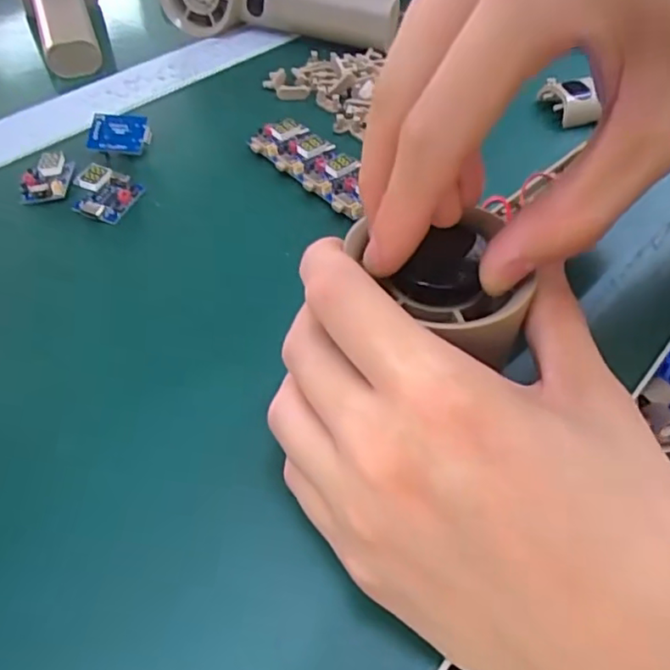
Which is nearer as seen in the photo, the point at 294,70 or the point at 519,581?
the point at 519,581

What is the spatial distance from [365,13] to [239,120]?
0.116m

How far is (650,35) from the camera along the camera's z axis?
0.129 m

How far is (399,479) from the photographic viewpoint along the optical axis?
0.145 metres

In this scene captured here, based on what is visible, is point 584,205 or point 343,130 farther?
point 343,130

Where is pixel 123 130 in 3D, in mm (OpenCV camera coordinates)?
(-109, -105, 307)

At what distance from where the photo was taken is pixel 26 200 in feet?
0.933

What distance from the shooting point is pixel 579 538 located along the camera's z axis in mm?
128

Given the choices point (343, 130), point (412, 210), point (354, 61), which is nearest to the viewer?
point (412, 210)

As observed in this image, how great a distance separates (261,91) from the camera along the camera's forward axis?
0.357 meters

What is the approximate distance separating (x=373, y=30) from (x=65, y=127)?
19.5 cm

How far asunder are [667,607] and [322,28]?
14.79 inches

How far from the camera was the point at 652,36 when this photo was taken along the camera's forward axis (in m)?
0.129

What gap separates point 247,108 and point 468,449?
27.4 cm

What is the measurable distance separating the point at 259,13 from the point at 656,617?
40.3cm

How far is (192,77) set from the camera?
1.205 feet

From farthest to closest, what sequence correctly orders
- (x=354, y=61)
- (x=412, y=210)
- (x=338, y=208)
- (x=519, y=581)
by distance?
(x=354, y=61), (x=338, y=208), (x=412, y=210), (x=519, y=581)

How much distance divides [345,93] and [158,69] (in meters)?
0.119

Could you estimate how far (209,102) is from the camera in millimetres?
351

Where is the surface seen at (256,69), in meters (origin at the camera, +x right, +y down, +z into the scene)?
(-0.049, -0.165, 0.372)

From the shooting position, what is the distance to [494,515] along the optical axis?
134 mm

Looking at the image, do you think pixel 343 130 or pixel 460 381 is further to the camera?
pixel 343 130

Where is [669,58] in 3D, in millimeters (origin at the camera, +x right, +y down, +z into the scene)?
(74, -61, 133)
